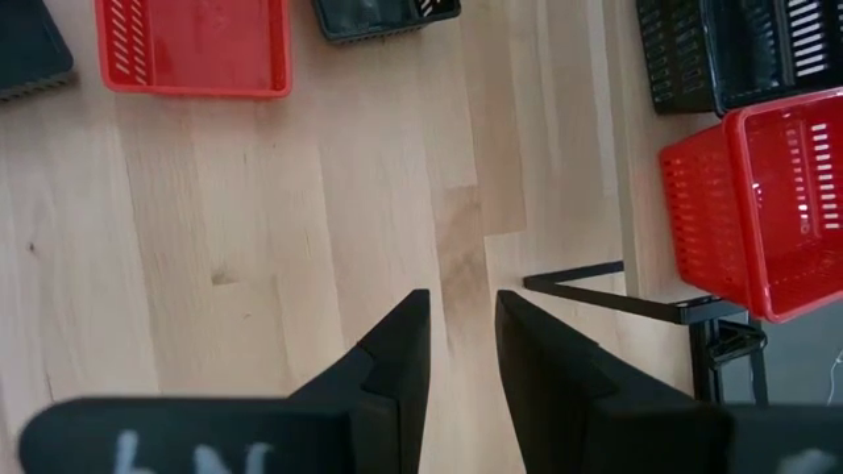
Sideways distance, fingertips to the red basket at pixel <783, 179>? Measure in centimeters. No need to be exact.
25 cm right.

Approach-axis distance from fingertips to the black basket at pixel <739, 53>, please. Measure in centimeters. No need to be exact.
23 cm.

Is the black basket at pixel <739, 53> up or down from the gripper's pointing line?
Up.

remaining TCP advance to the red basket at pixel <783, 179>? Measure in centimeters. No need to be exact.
21 cm.

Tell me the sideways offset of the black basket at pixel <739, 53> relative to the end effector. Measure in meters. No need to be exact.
0.22 m right.

